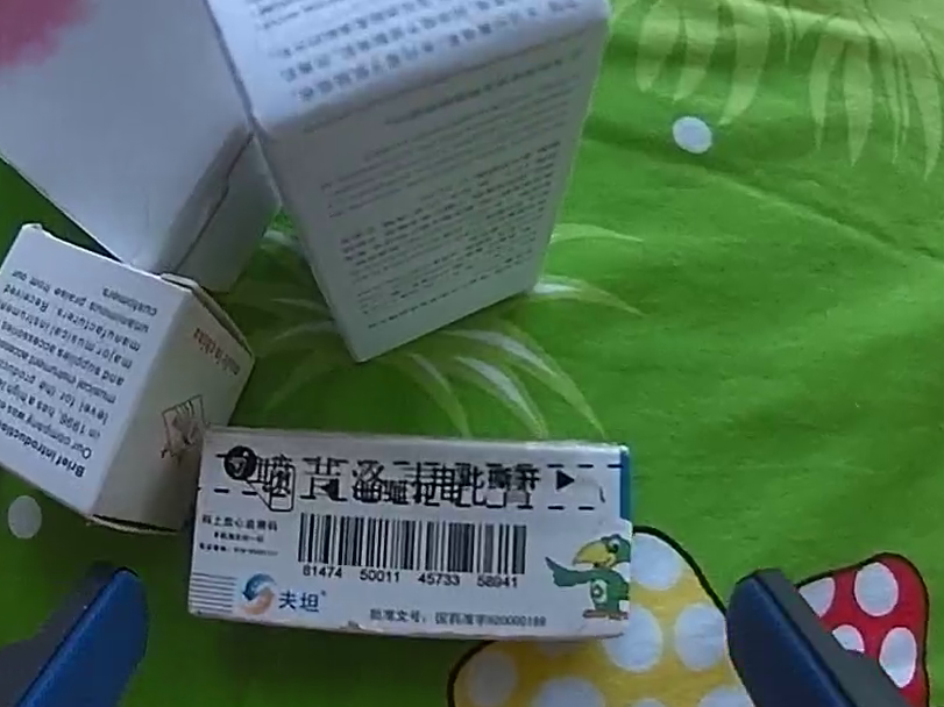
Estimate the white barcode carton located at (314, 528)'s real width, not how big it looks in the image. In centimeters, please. approx. 3 centimeters
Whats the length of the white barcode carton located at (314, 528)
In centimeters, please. approx. 7 centimeters
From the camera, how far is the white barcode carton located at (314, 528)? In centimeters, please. approx. 11 centimeters
